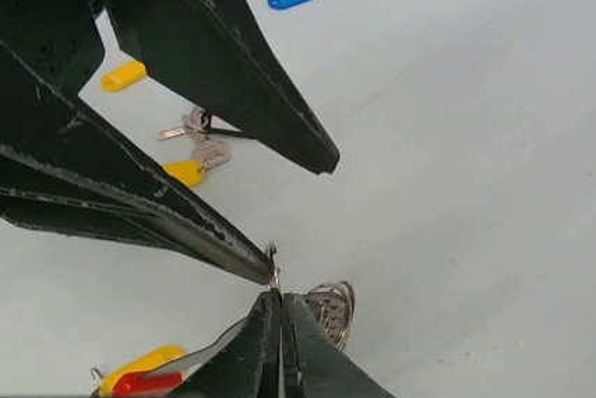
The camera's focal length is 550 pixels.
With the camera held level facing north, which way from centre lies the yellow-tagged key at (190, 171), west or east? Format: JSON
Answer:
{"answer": "west"}
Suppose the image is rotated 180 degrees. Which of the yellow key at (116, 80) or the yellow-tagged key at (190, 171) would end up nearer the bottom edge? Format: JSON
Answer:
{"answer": "the yellow key"}
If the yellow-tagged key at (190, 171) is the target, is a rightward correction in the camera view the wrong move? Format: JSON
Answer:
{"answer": "yes"}
